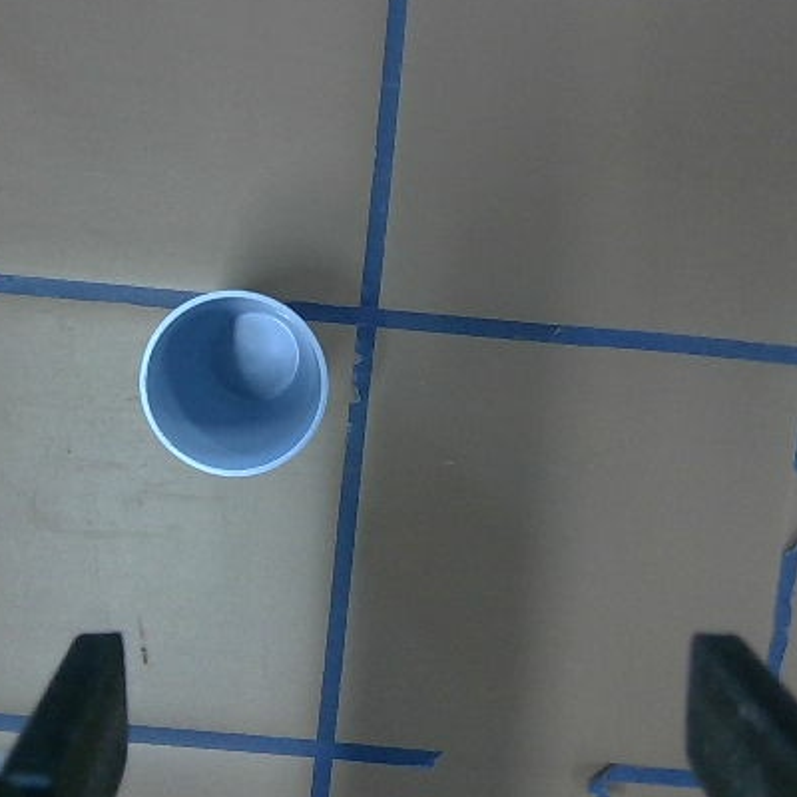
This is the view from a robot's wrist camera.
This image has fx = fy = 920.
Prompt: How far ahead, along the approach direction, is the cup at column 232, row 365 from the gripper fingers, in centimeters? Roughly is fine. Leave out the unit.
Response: 33

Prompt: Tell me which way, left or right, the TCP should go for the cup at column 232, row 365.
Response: left

